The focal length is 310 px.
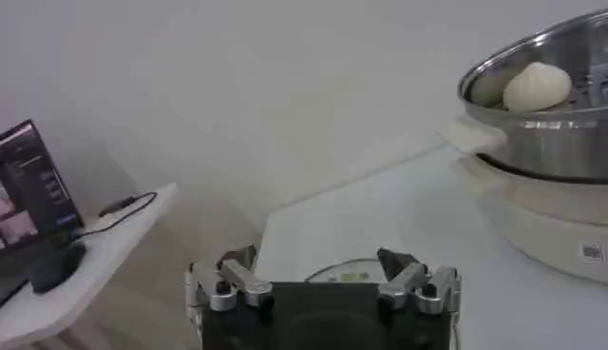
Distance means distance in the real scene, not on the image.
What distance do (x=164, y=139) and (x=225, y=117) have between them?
0.574ft

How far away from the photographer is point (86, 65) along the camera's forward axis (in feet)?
2.377

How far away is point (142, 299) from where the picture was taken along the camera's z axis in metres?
1.037

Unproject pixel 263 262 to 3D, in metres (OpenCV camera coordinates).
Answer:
(-0.081, 0.184, 0.666)

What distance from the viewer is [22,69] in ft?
2.438

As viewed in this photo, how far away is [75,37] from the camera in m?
0.700

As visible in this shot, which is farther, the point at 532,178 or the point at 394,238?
the point at 394,238

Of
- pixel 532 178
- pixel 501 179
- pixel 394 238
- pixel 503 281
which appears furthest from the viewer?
pixel 394 238

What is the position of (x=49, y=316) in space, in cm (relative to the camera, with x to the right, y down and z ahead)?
(-33.0, 18.5, 40.8)

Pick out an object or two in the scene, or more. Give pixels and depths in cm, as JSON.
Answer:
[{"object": "steamer", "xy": [551, 124], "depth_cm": 27.2}]

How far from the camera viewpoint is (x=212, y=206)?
867 mm

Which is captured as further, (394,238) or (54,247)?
(54,247)

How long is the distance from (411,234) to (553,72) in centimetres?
30.7

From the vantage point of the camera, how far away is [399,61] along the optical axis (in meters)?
0.668

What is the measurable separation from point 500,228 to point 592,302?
0.405 ft

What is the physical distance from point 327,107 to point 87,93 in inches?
22.89

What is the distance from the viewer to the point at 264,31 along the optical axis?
0.662 m

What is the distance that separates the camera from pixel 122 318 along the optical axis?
107.5 cm
